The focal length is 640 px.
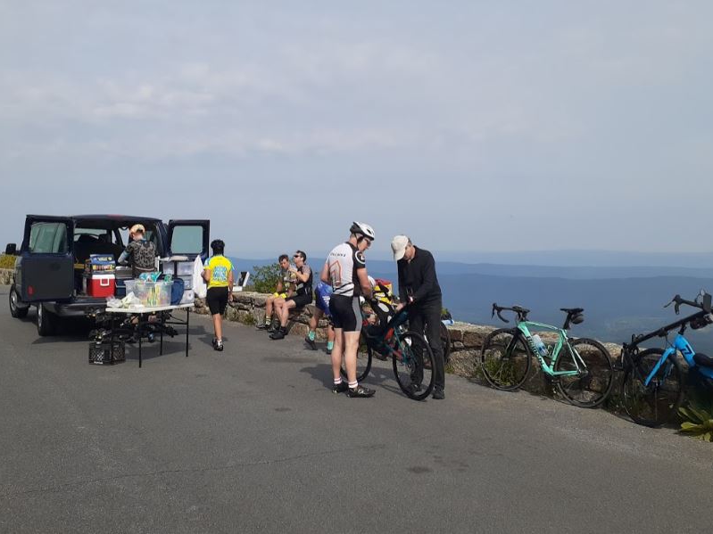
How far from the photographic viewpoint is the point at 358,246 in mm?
7341

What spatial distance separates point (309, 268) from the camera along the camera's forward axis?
12.5 metres

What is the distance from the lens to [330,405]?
279 inches

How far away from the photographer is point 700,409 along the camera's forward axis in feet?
19.9

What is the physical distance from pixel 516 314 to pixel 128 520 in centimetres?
539

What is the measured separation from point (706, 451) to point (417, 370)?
10.2 ft

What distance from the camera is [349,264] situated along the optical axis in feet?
23.7

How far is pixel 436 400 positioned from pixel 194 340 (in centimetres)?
579

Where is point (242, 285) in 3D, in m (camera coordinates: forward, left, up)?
(13.59, 2.43, -0.40)

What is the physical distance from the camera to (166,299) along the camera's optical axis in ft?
31.3

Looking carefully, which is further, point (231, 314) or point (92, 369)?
point (231, 314)

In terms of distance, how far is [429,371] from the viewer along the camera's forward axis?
922 centimetres

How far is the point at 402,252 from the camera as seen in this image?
7.63 m

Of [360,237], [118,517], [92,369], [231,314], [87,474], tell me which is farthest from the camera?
[231,314]

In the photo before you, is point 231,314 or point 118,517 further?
point 231,314

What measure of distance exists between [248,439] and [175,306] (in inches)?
180

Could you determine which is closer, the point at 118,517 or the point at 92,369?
the point at 118,517

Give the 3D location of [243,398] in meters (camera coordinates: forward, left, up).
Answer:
(7.32, 1.30, -1.50)

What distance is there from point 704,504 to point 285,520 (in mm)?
2907

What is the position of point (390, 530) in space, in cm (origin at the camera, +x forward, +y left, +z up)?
(385, -21, -160)

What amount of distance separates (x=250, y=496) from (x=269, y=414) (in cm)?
221

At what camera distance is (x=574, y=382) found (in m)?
7.35

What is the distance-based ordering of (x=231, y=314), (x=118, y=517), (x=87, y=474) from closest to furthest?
(x=118, y=517) < (x=87, y=474) < (x=231, y=314)
